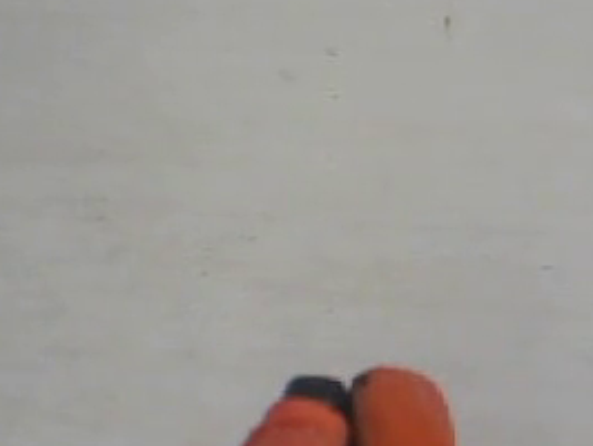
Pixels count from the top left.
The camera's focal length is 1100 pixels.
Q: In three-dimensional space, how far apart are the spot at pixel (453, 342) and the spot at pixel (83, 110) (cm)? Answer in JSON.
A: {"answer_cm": 22.3}
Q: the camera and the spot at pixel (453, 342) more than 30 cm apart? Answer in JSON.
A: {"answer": true}
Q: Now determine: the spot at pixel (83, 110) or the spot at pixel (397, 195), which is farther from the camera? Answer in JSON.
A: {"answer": "spot at pixel (83, 110)"}
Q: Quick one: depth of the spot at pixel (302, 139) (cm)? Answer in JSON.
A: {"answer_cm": 45.4}
